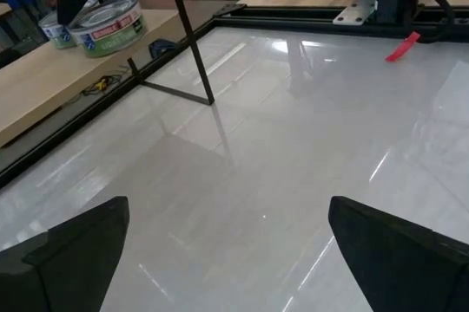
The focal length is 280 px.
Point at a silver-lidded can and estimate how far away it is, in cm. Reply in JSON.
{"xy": [108, 26], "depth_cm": 30.3}
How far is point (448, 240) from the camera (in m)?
0.070
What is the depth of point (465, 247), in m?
0.066
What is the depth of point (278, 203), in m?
0.296
